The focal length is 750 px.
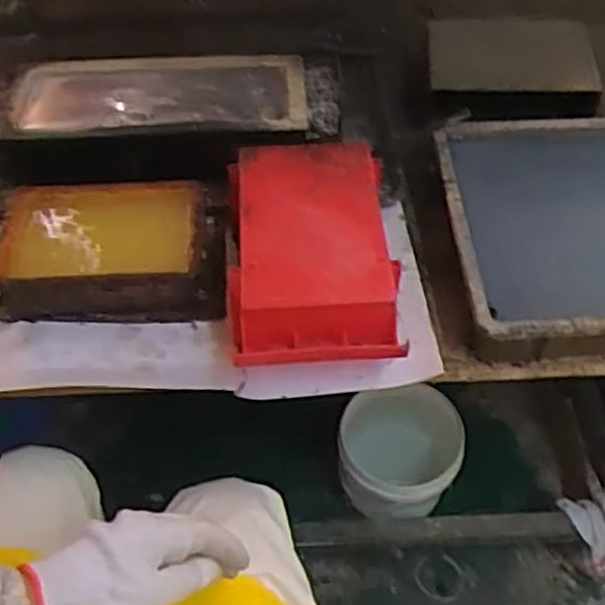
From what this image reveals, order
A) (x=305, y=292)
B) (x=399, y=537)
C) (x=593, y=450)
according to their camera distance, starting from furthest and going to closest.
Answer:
(x=593, y=450) > (x=399, y=537) > (x=305, y=292)

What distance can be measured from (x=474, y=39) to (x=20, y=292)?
636 mm

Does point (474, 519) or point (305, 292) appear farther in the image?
point (474, 519)

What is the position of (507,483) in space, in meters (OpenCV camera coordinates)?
(0.458, 0.405, 1.689)

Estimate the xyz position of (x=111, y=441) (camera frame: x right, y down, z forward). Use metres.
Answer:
(-0.348, 0.252, 1.376)

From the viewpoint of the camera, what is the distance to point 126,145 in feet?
2.69

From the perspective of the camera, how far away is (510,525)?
1.33m

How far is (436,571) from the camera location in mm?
1418

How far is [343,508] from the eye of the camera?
1449 millimetres

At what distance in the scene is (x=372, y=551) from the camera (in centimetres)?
143.3

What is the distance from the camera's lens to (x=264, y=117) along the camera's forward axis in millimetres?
841

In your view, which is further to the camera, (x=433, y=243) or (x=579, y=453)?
(x=579, y=453)

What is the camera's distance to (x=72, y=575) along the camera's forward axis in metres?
0.51

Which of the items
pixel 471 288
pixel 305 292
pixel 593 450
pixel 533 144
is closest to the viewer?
pixel 305 292

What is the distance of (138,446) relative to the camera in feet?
4.58

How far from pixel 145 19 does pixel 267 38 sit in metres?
0.18

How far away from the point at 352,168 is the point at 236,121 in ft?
0.57

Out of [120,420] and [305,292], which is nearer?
[305,292]

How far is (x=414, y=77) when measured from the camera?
1.01 metres

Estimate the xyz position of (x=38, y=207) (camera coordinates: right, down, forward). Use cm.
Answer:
(-28.1, -10.1, 79.3)

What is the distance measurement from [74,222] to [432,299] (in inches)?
15.71

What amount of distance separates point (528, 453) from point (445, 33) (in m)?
0.97

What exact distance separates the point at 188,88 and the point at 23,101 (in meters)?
0.19
